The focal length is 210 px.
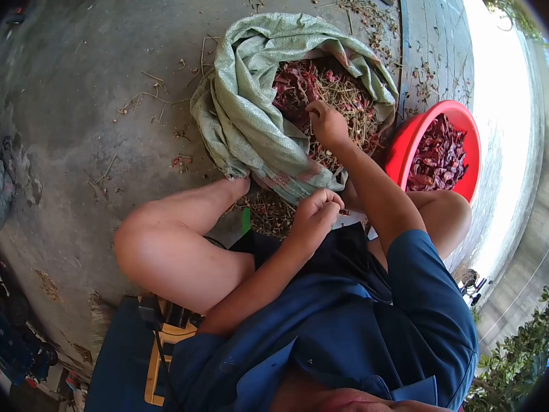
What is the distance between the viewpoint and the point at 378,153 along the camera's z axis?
2.402 ft

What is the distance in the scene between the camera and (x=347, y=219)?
0.87 meters

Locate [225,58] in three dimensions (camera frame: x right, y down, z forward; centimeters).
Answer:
(-9.1, -27.9, 31.9)

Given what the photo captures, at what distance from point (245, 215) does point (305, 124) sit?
0.38 meters

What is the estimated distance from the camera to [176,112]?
0.58 metres

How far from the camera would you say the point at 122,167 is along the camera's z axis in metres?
0.61

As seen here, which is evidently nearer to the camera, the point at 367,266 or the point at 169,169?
the point at 367,266

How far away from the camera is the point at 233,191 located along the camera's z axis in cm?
54.5

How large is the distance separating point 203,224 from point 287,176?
0.25m

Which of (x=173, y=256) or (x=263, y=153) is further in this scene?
(x=263, y=153)

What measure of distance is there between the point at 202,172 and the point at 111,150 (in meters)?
0.37

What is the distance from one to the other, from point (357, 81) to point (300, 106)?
267 millimetres

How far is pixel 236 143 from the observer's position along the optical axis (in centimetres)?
48.8

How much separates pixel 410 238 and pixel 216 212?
1.280ft

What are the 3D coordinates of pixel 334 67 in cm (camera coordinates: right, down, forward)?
(19.8, -44.5, 55.2)

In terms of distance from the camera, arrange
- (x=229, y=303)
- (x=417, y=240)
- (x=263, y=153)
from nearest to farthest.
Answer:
(x=417, y=240), (x=229, y=303), (x=263, y=153)

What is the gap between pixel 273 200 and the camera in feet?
2.44

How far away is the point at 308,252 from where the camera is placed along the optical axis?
1.047ft

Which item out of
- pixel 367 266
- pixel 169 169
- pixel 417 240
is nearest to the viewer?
pixel 417 240

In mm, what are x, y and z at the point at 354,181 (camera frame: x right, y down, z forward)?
(168, -51, 422)

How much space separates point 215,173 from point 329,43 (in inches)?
21.64

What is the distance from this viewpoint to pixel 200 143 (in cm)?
63.9

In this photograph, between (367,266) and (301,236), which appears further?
(367,266)
